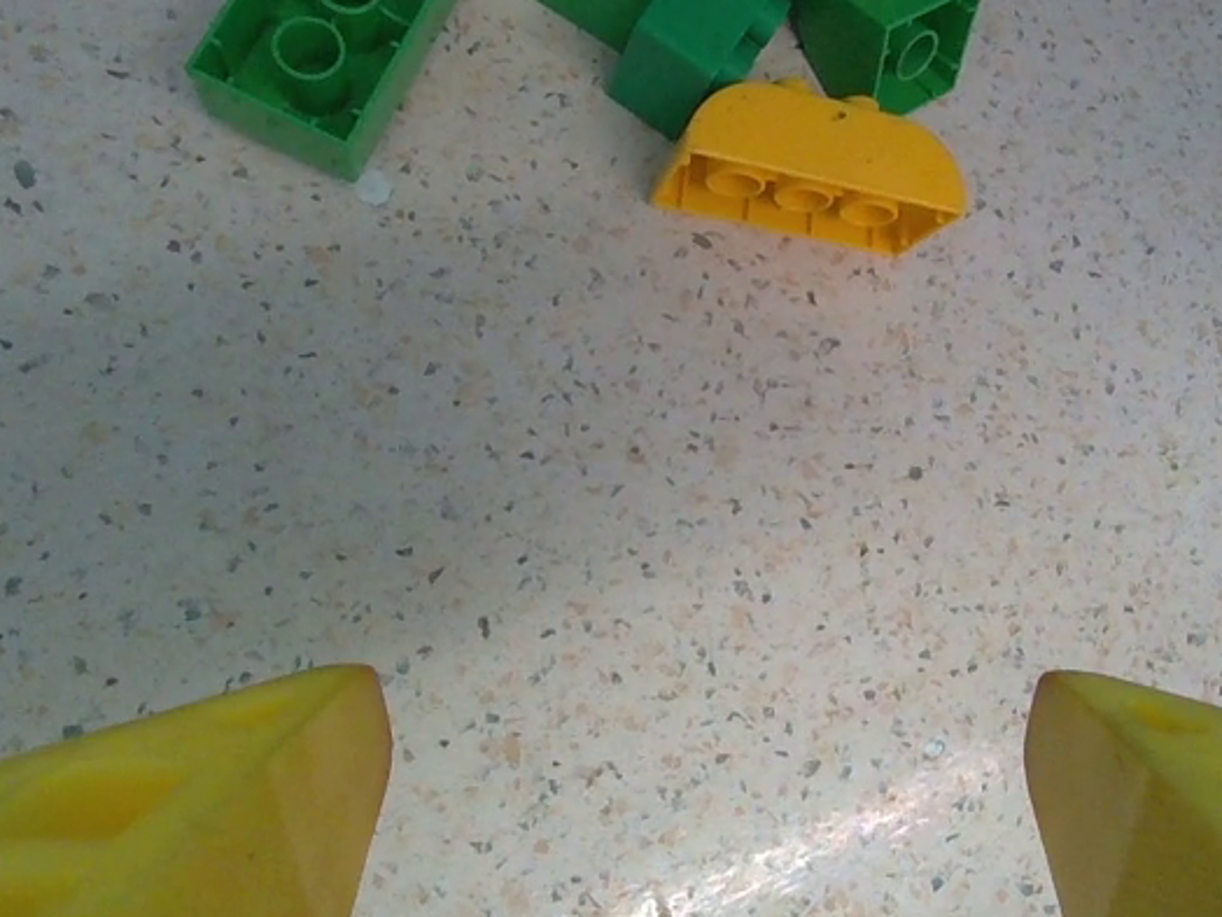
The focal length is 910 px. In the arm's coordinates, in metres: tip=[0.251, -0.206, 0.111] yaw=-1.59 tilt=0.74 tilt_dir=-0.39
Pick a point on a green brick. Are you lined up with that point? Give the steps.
Green brick: at (887, 12)
Spot straight below the gripper: (554, 649)
Offset right in the image ~ 0.063 m
Offset up in the image ~ 0.136 m
Image right, in the arm's axes = (cos(yaw), sin(yaw)) = (cos(-1.59), sin(-1.59)) = (-0.019, -1.000)
Image up, in the arm's axes = (-sin(yaw), cos(yaw)) = (1.000, -0.019)
Move = offset right * image right + offset up * image up = 0.063 * (-0.019, -1.000) + 0.136 * (1.000, -0.019) = (0.135, -0.066) m
Goal = tip + move = (0.251, -0.206) + (0.135, -0.066) = (0.386, -0.272) m
Distance to move = sqrt(0.135**2 + (-0.066)**2) = 0.150 m
Lined up (within 0.02 m)? 0.150 >= 0.02, so no
